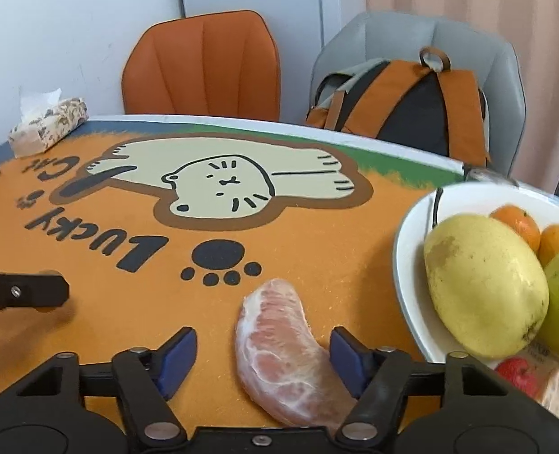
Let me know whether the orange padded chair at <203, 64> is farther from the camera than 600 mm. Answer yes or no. yes
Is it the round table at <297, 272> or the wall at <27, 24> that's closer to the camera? the round table
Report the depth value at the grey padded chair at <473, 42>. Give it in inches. 21.0 in
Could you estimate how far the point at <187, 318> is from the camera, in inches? 7.4 in
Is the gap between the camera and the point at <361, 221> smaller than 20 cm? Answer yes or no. no
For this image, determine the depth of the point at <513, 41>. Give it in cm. 90.8 cm
